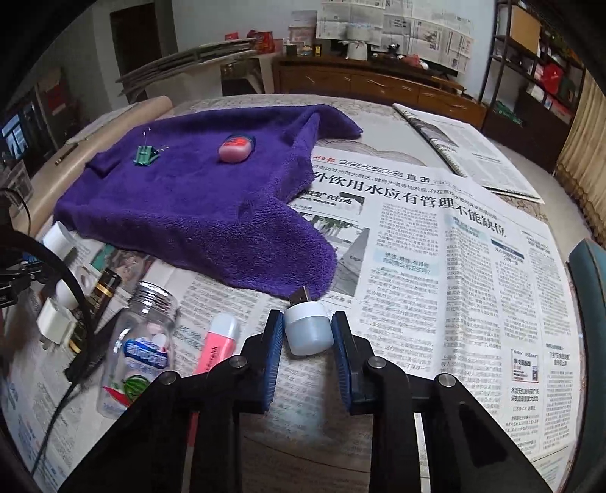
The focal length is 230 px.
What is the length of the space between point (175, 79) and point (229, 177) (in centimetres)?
142.1

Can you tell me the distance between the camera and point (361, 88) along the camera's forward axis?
4.863 feet

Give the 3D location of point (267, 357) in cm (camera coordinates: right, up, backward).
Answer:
(-1.4, -3.5, -7.7)

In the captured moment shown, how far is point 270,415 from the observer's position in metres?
0.099

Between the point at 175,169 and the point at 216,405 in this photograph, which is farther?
the point at 175,169

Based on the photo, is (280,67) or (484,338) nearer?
(484,338)

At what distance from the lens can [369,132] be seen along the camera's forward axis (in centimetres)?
27.9

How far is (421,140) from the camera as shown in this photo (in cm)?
27.6

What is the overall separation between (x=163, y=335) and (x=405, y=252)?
16.5 centimetres

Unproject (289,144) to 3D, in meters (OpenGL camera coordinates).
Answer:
(-0.020, 0.127, -0.237)

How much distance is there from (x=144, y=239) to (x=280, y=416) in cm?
15.1

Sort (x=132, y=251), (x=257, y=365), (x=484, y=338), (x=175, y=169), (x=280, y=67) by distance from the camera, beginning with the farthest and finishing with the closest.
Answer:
(x=280, y=67) → (x=175, y=169) → (x=132, y=251) → (x=484, y=338) → (x=257, y=365)

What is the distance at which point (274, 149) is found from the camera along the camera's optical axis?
23.4cm

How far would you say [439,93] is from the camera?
4.160 ft

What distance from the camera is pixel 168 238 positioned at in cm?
13.4

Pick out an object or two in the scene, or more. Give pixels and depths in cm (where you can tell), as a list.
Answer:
- clear bottle (145, 333)
- small white USB light (307, 333): 10.6 cm
- white plug (57, 322)
- pink highlighter (218, 341): 11.1 cm
- blue chair (590, 288)

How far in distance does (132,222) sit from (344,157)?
21.3cm

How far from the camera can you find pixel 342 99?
0.379 m
